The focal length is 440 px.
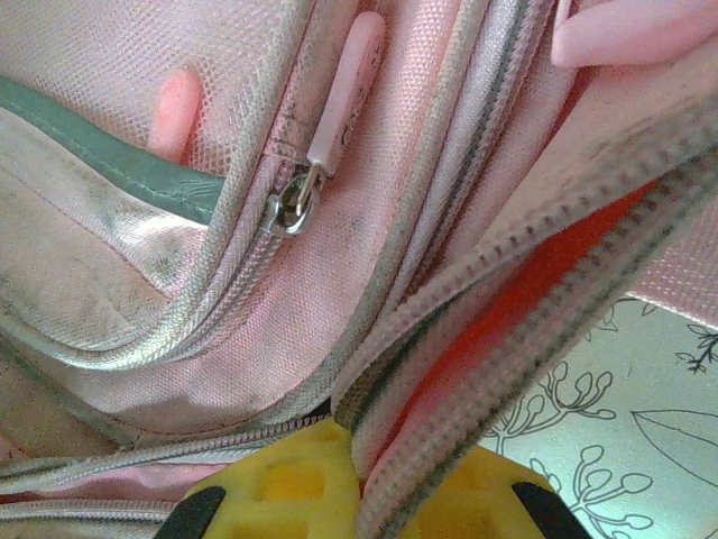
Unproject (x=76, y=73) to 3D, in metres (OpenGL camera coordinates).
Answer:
(-0.073, 0.050, -0.110)

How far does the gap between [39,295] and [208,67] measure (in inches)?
2.83

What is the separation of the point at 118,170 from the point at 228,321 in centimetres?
4.2

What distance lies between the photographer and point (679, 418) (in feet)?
0.303

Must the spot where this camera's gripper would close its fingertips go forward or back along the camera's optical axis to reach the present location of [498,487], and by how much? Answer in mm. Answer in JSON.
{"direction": "back", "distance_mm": 31}

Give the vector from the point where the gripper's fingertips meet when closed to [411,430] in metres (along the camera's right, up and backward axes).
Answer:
(0.006, 0.013, 0.033)

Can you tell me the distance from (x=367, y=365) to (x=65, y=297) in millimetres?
82

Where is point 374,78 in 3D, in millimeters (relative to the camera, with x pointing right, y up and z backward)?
(2, 39, -89)

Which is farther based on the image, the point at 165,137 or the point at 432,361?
the point at 165,137

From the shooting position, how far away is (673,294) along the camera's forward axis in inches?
3.08

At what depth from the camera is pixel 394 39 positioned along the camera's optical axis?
3.39 inches

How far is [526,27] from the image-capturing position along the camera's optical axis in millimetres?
76

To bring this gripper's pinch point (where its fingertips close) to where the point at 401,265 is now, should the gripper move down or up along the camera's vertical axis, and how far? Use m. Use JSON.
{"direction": "up", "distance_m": 0.036}

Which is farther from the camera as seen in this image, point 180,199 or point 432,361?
point 180,199

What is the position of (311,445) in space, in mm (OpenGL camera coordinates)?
(-9, -31, -76)

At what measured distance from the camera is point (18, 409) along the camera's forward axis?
0.124 m

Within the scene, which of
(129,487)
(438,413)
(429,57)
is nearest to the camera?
(438,413)

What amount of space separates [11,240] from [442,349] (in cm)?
12.4

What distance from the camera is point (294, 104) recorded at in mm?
83

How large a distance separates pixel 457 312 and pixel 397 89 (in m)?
0.047

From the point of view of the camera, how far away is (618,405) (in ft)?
0.322

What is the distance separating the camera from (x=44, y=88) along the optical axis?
118mm

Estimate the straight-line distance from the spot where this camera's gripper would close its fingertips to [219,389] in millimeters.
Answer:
36

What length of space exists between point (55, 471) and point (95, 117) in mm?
92

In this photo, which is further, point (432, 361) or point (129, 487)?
point (129, 487)

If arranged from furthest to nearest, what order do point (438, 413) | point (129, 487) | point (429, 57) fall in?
point (129, 487) → point (429, 57) → point (438, 413)

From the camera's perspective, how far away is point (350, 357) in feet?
0.264
